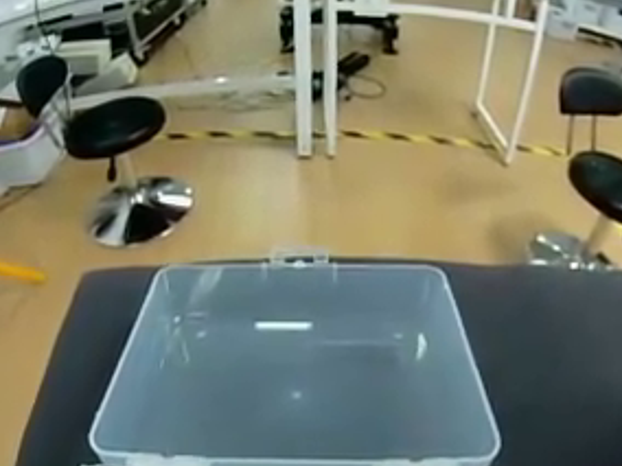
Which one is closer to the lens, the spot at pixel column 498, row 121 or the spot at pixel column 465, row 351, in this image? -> spot at pixel column 465, row 351
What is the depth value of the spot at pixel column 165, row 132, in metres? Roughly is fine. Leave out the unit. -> 2.0
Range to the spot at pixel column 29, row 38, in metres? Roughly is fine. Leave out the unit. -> 2.2
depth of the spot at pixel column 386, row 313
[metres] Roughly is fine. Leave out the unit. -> 0.2
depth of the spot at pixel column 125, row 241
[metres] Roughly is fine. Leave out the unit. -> 1.4
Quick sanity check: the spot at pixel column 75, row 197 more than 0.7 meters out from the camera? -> yes
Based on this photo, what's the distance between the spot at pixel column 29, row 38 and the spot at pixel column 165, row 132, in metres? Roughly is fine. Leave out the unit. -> 1.3
